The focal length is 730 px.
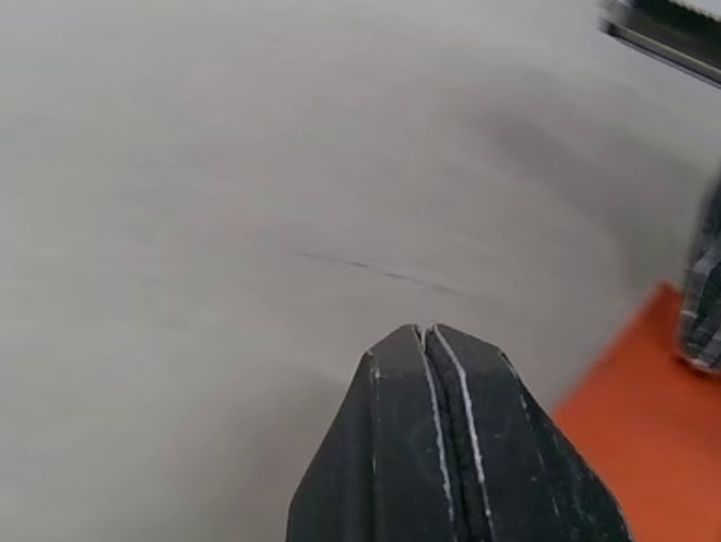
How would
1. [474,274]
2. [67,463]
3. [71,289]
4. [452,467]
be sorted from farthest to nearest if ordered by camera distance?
[474,274], [71,289], [67,463], [452,467]

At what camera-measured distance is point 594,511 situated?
0.062 m

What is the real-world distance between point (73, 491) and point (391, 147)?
0.099m

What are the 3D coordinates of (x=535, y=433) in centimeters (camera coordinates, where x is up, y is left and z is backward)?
(-1.5, -1.7, -6.8)

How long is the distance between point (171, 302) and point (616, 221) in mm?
100

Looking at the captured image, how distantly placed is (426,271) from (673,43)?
88mm

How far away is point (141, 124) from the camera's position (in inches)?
5.75

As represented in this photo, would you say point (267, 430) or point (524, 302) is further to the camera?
point (524, 302)

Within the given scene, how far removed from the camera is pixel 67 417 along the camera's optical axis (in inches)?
3.84

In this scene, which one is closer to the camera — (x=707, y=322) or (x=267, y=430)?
(x=267, y=430)

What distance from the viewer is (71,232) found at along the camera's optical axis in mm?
122

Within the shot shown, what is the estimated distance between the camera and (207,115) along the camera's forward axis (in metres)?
0.153

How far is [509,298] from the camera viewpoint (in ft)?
0.446

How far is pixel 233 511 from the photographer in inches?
3.66

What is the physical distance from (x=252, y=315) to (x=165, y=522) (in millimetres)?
38

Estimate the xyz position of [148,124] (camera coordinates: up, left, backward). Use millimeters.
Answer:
(29, 42, -147)

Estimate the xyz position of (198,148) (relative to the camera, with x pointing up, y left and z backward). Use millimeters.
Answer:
(24, 32, -145)

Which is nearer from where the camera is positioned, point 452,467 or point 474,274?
point 452,467

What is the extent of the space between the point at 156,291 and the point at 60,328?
16mm

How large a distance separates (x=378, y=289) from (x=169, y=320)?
0.037 metres

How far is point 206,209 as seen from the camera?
133 millimetres

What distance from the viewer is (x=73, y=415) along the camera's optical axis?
0.098 meters

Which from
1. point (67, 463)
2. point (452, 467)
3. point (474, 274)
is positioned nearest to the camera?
point (452, 467)
